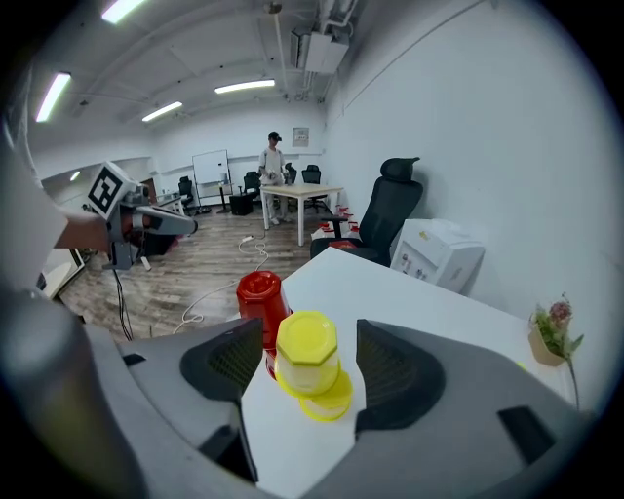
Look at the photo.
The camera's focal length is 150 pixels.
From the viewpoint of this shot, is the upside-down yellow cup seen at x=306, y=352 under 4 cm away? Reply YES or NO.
NO
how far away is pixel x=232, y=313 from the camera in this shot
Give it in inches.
Roughly 43.9 in from the viewpoint.
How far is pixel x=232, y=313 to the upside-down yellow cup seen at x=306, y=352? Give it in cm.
Around 132.9 cm.
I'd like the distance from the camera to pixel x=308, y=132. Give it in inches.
143.7 in, roughly.
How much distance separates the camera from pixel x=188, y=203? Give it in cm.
371.0 cm from the camera.
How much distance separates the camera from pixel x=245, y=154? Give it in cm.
About 373.6 cm from the camera.
